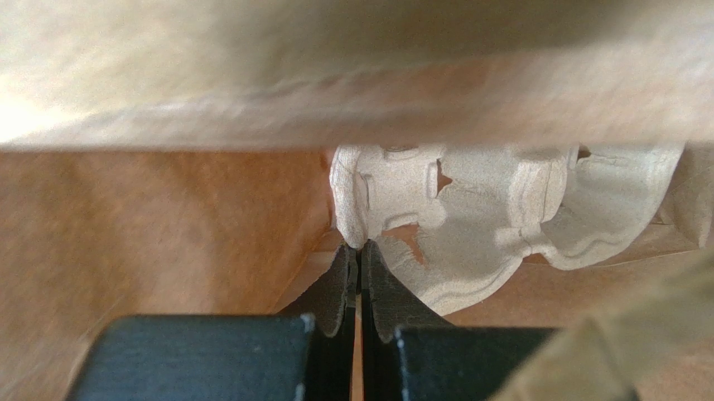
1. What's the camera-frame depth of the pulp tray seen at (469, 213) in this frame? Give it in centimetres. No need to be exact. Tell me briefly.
18cm.
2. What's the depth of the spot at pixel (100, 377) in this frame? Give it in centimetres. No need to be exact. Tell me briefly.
3cm.
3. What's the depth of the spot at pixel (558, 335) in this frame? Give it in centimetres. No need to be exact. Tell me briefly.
3cm.
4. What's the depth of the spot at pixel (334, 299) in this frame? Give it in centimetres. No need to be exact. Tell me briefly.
9cm.
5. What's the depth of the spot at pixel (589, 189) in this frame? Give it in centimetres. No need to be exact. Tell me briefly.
20cm.
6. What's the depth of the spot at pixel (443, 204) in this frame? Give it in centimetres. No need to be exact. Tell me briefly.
18cm.
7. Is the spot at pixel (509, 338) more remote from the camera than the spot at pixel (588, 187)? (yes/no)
No
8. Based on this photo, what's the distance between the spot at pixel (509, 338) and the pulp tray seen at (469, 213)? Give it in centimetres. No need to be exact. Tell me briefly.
Close to 15cm.
